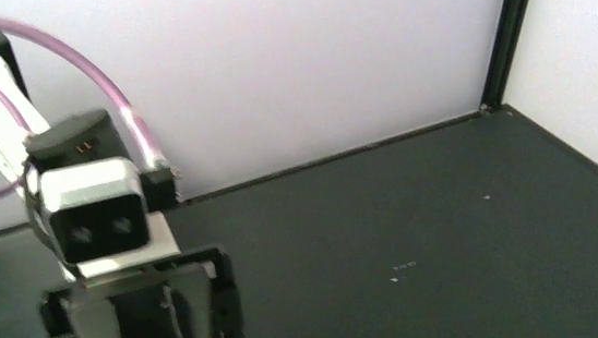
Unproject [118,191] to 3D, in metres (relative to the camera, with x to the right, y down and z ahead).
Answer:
(-0.078, 0.009, 0.195)

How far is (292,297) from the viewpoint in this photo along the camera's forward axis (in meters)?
0.640

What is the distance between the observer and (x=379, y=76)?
34.79 inches

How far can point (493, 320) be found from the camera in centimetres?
60.1

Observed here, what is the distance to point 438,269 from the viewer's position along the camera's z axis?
66.6 cm

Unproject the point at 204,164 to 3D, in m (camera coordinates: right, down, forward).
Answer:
(-0.171, -0.009, 0.839)

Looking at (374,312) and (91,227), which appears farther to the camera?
(374,312)

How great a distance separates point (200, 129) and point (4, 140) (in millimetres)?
431

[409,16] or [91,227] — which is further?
[409,16]

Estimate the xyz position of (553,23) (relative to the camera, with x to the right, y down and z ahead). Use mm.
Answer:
(422, -242, 858)

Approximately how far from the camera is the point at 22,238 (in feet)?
2.449

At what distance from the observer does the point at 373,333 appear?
59.1cm

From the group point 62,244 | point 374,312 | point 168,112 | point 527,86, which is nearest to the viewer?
point 62,244

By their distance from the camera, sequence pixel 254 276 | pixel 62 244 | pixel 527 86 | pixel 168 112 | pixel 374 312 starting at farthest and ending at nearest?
pixel 527 86 > pixel 168 112 > pixel 254 276 > pixel 374 312 > pixel 62 244

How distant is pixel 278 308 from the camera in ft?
2.051

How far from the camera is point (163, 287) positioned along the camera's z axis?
22.4 centimetres

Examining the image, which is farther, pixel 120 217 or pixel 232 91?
pixel 232 91

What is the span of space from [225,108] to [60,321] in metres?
0.601

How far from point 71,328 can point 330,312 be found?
1.476ft

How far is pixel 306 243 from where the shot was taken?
71.5 centimetres

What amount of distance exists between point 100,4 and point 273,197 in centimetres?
39.3

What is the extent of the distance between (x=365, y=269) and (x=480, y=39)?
0.515 meters

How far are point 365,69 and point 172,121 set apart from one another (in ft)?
1.141
